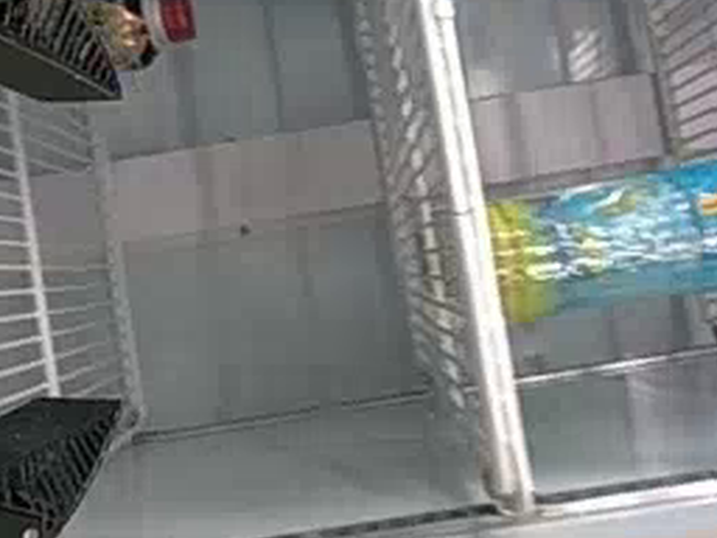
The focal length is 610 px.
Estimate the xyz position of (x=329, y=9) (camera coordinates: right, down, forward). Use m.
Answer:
(-0.031, -0.267, 0.616)

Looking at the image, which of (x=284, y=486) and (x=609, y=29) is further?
(x=609, y=29)

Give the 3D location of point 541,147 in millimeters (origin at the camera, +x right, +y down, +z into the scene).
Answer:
(179, -120, 601)

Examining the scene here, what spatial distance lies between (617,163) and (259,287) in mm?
377

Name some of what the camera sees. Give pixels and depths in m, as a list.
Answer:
- red-capped bottle [124,32]: 0.444 m

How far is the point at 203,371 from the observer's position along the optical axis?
616 millimetres

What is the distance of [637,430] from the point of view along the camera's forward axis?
1.298 ft

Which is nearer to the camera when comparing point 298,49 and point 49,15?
point 49,15

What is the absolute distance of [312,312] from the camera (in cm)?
62.0

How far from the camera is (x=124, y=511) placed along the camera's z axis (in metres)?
0.393

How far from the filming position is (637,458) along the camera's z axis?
0.347 meters

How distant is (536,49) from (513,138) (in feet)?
0.346

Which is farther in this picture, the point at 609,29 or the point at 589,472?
the point at 609,29

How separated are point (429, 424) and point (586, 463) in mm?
152

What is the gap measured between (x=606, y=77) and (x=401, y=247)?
272mm

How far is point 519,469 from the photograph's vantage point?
0.873ft

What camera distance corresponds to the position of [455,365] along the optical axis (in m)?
0.430

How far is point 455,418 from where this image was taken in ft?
1.567
